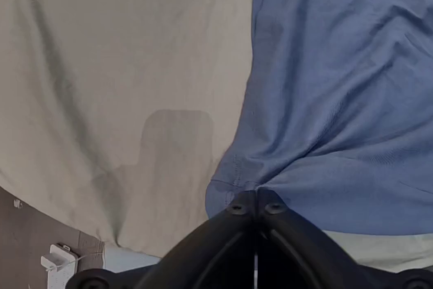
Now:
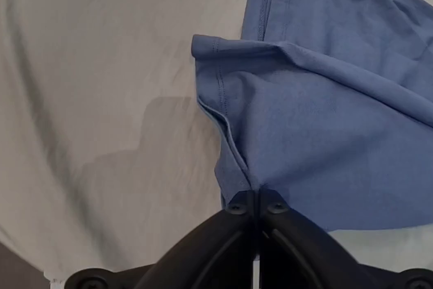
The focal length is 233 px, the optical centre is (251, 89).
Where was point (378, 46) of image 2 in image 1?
[362, 9]
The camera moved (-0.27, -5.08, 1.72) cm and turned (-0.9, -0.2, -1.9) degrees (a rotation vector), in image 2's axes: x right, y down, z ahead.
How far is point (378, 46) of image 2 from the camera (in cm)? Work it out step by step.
In image 1: (362, 9)
Lens distortion: too large to triangulate
Depth by eye ≈ 24.2 cm
